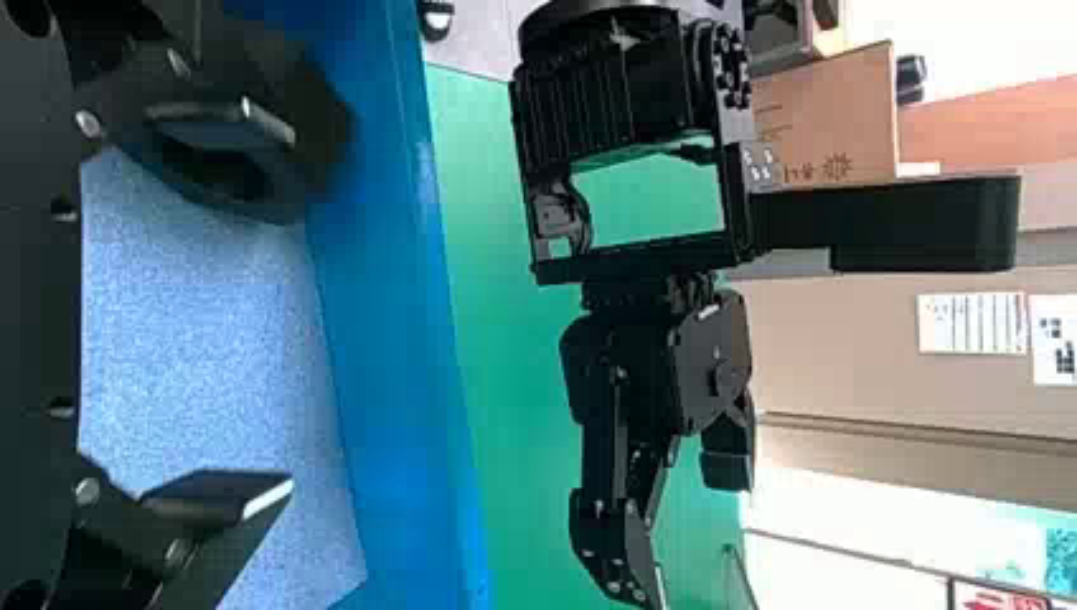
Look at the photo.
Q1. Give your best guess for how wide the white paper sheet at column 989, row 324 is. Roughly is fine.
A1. 0.20 meters

